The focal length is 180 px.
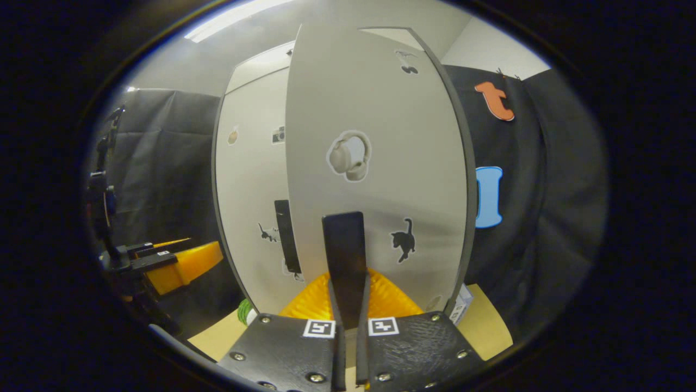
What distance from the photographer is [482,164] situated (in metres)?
0.552

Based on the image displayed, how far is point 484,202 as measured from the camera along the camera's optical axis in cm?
57.3

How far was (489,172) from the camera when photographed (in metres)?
0.542

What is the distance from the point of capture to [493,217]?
56.4cm

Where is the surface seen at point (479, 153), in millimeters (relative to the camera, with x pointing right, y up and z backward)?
(537, 216, -546)

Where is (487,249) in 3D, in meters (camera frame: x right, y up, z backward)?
(0.640, -0.257, -0.589)

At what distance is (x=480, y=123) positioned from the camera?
0.511m

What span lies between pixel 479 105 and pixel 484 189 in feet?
1.394

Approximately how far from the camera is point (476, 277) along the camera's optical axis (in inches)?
24.69

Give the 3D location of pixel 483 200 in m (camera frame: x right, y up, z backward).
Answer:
(0.564, -0.002, -0.573)

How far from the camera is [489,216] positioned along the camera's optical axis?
1.878 feet

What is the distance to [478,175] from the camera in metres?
0.565

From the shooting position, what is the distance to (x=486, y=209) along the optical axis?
572 millimetres
